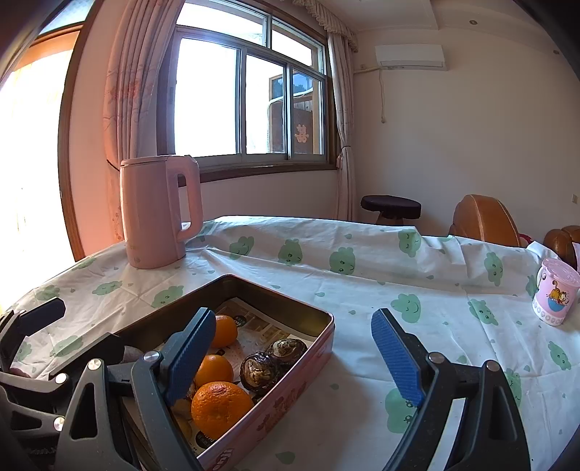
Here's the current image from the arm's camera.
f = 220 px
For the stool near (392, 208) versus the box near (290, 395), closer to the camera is the box.
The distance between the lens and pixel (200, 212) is 38.9 cm.
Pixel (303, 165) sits 182.1 cm from the camera.
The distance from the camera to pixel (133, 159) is 30.2 cm.
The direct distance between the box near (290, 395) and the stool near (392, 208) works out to 193.4 cm.
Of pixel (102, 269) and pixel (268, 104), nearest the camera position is pixel (102, 269).
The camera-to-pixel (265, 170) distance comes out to 149.4 cm.
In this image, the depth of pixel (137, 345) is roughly 17.2 cm.
